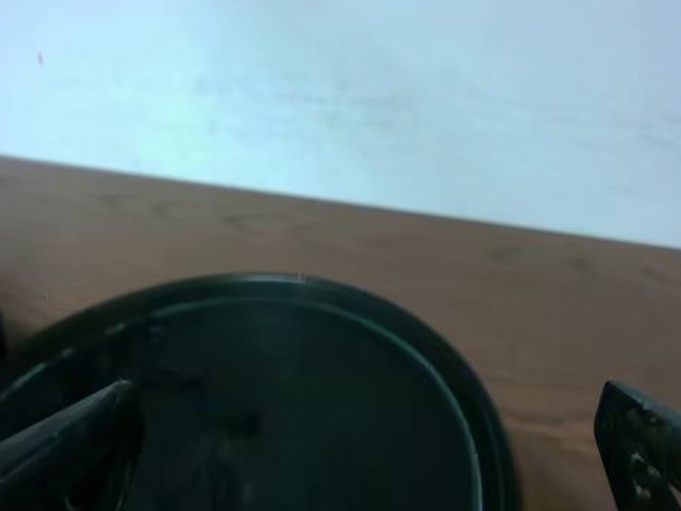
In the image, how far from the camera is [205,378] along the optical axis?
1.124 ft

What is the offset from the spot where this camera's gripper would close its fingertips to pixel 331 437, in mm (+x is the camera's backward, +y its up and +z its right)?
(-200, -82, -10)

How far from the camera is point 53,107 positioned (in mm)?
733

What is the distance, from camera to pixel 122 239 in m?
0.534

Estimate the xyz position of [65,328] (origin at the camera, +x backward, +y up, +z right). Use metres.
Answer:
(-0.372, -0.058, -0.217)

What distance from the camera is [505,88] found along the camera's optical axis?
20.22 inches

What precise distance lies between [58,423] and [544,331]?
0.386 metres

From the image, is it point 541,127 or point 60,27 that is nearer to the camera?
point 541,127

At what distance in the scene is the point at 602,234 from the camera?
55.0cm

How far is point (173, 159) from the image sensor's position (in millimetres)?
705

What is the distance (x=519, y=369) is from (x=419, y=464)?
0.123 meters

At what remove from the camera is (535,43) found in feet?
1.588

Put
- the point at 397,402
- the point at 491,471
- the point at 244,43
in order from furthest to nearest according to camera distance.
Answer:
the point at 244,43 → the point at 397,402 → the point at 491,471

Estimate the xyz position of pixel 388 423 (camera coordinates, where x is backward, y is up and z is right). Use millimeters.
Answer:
(-304, -111, 32)

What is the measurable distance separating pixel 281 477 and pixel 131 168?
612 millimetres

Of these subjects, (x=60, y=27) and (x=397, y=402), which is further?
(x=60, y=27)

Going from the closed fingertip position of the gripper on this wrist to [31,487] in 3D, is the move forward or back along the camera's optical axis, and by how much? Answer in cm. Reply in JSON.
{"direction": "back", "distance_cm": 2.7}

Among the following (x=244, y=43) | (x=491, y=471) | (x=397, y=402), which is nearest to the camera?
(x=491, y=471)

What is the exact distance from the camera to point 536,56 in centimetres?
48.9

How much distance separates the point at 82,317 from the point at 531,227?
48.9 centimetres

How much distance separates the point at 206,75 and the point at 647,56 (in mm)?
526

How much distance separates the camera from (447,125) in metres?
0.553

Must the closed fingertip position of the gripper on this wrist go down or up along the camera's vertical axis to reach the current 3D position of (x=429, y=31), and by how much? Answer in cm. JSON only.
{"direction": "up", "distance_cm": 28.7}

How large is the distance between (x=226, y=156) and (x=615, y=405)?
0.649 metres

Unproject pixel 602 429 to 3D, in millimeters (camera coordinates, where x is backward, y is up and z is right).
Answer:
(-91, -36, 53)

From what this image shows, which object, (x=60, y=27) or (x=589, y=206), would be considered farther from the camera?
(x=60, y=27)

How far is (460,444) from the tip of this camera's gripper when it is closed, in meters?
0.223
